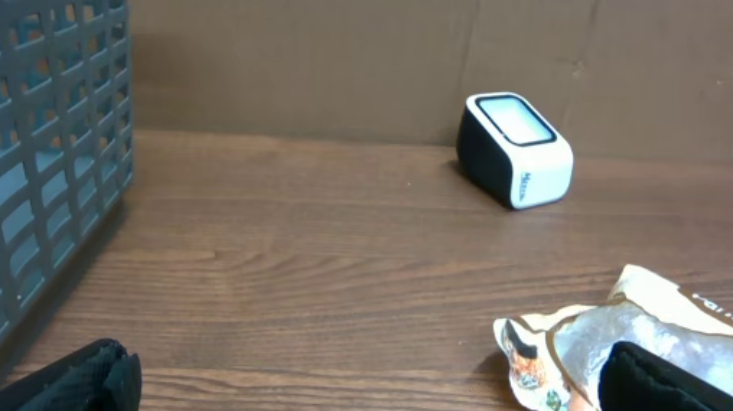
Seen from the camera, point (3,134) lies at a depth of 22.6 cm.
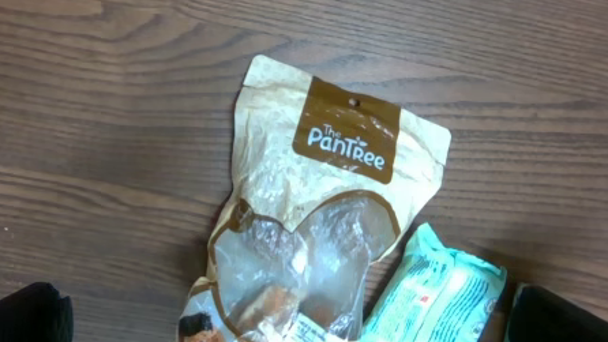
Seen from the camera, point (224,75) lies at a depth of 30.7 cm.
